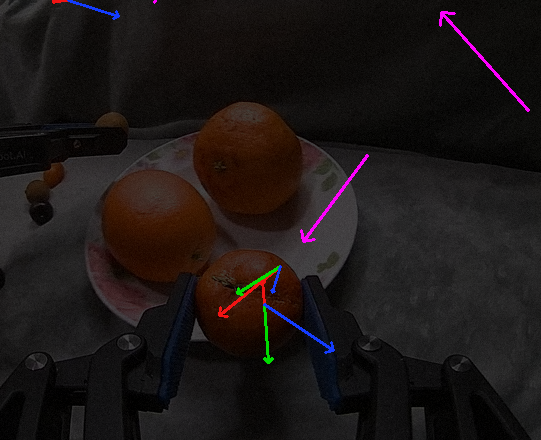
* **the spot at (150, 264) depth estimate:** 15.7 cm
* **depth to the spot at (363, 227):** 21.1 cm
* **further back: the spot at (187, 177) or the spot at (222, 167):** the spot at (187, 177)
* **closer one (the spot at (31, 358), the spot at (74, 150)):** the spot at (31, 358)
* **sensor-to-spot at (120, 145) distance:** 18.1 cm
